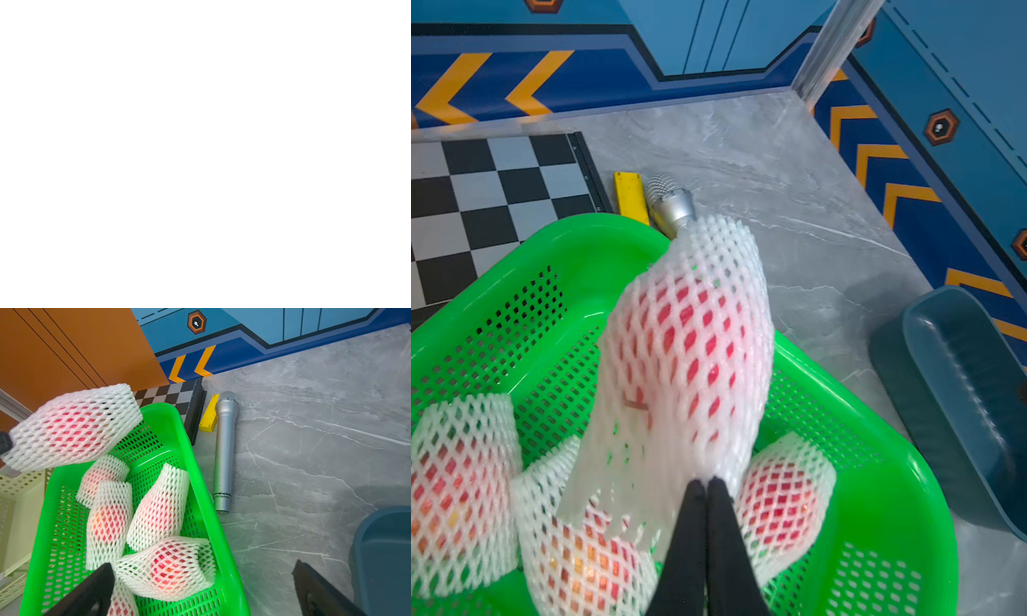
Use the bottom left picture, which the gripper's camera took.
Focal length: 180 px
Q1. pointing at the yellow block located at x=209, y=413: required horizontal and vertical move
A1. 7mm to the right; 9mm up

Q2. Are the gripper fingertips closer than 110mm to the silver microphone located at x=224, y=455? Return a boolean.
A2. False

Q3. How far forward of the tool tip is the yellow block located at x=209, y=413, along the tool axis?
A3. Approximately 348mm

